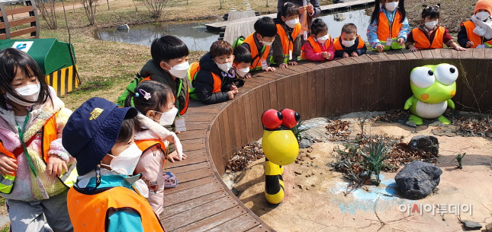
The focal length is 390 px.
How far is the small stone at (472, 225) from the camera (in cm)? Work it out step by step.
Opposite edges: (462, 225), (482, 226)
Physical size ≈ 16.1 cm
Size in pixels = √((482 − 462)² + (226 − 225)²) = 20 px
Distance from the camera = focal length × physical size / size in pixels = 390 × 16.1 / 20 = 314.0 cm
